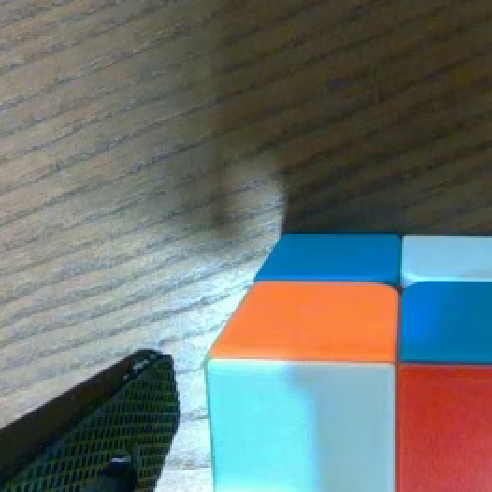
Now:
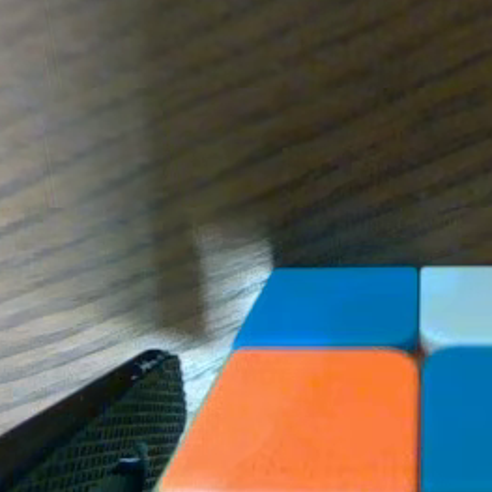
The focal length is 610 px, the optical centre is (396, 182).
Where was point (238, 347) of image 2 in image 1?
[260, 279]
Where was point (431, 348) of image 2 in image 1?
[408, 283]
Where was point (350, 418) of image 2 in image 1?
[348, 316]
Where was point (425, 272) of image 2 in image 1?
[406, 238]
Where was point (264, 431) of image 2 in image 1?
[285, 321]
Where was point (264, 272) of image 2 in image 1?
[275, 237]
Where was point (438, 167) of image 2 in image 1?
[419, 153]
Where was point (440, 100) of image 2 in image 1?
[422, 99]
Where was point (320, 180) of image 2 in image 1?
[325, 161]
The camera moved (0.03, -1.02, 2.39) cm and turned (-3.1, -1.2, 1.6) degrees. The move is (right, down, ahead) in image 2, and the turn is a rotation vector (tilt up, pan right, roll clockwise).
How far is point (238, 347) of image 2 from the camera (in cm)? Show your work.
In image 1: (260, 279)
Lens distortion: small
Corrected for the turn = (260, 279) rotated by (3.1, 1.2, -1.6) degrees = (277, 249)
Shift in y = 249 - 347 = -98 px
Pixels from centre = 249 - 182 = 67 px
Depth = (focal length * move down - pixels from centre * move ahead) / shift = (610 * (-1.02) - 67 * 2.39) / (-98) = (-622.2 - 160.13) / (-98) = -782.33 / (-98) = 8.0 cm
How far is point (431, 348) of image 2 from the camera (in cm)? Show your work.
In image 1: (408, 283)
Lens distortion: small
Corrected for the turn = (408, 283) rotated by (3.1, 1.2, -1.6) degrees = (423, 249)
Shift in y = 249 - 348 = -99 px
Pixels from centre = 249 - 182 = 67 px
Depth = (focal length * move down - pixels from centre * move ahead) / shift = (610 * (-1.02) - 67 * 2.39) / (-99) = (-622.2 - 160.13) / (-99) = -782.33 / (-99) = 7.9 cm
